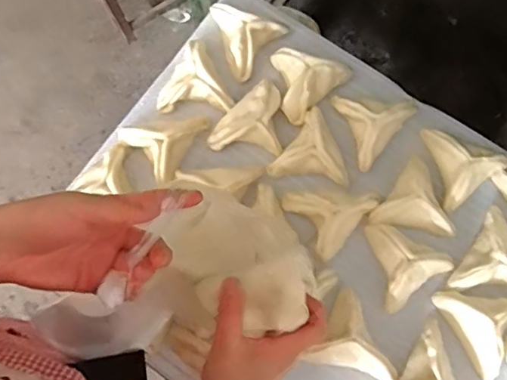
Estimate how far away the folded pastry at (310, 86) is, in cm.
71.7
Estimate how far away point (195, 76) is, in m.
0.694
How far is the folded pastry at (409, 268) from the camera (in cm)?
66.2
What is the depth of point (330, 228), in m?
0.659
